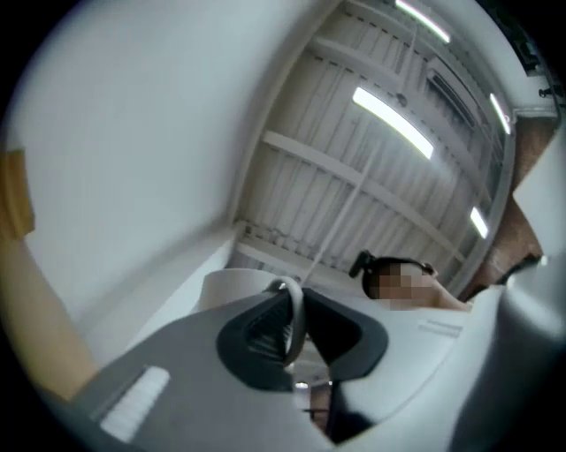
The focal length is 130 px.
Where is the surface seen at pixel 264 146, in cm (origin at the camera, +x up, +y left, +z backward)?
(106.4, 34.0, -163.3)

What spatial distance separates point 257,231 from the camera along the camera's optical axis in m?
2.21

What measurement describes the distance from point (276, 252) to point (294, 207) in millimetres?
776

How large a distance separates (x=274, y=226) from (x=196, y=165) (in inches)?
57.70

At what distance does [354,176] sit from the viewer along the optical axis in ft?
4.98

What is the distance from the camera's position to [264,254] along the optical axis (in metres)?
1.97

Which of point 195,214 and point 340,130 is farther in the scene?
point 340,130

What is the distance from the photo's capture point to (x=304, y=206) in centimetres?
199.0

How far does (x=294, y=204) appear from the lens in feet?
6.55

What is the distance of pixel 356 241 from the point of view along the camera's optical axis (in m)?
2.11

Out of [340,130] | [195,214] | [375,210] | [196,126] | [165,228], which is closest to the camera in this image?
[196,126]

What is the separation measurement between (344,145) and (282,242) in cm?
178.3

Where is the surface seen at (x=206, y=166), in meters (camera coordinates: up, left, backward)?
(0.489, 0.701, -0.960)

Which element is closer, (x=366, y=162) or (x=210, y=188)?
(x=210, y=188)

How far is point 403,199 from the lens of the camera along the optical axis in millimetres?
1777

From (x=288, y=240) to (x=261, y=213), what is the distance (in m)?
0.64

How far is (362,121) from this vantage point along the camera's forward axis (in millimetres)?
1472

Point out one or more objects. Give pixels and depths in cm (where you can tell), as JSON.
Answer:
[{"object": "ribbed ceiling", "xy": [389, 133], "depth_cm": 147.1}, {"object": "handle", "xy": [298, 316]}]
